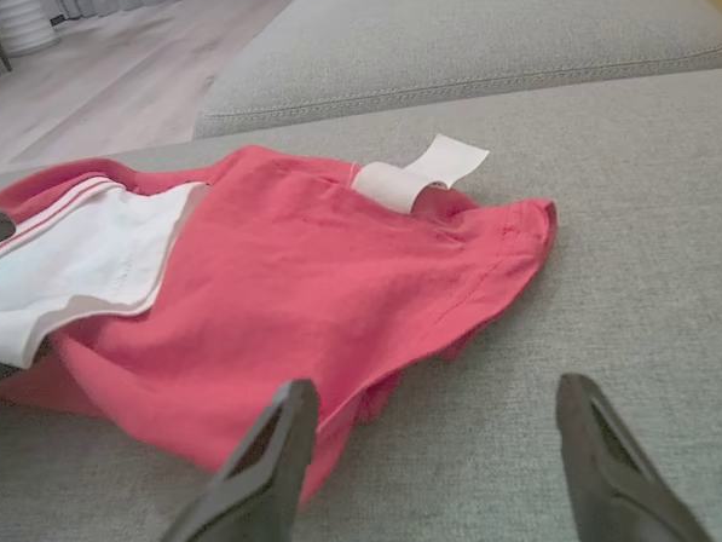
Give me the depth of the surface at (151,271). Roughly 0.211m
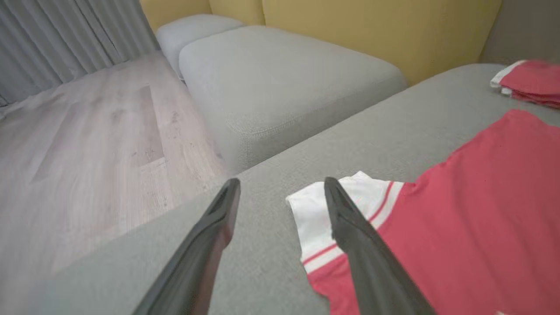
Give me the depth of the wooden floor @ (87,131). Roughly 1.374m
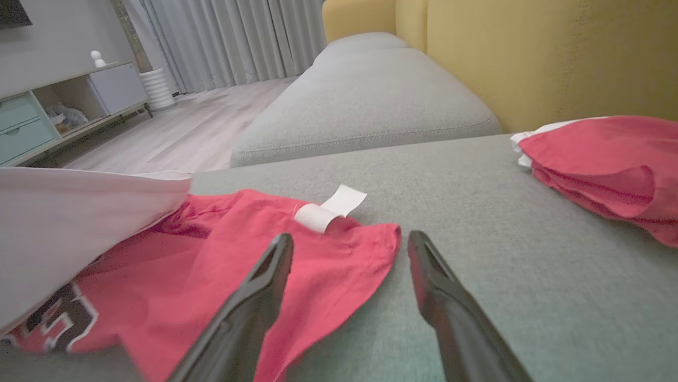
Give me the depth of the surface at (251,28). Roughly 3.215m
